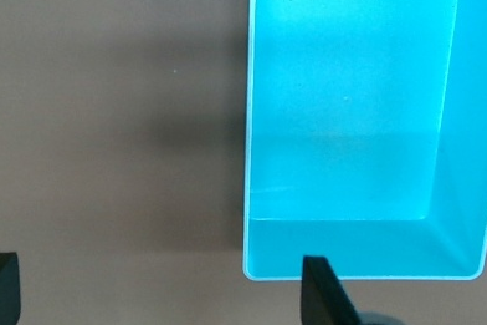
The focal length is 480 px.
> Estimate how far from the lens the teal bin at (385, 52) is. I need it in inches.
20.5 inches
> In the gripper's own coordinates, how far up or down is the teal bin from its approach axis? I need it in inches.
Up: 2.4 inches
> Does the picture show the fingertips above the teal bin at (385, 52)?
No
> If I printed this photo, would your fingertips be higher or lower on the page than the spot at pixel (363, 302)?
Higher
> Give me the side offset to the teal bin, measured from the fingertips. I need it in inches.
Right: 8.6 inches
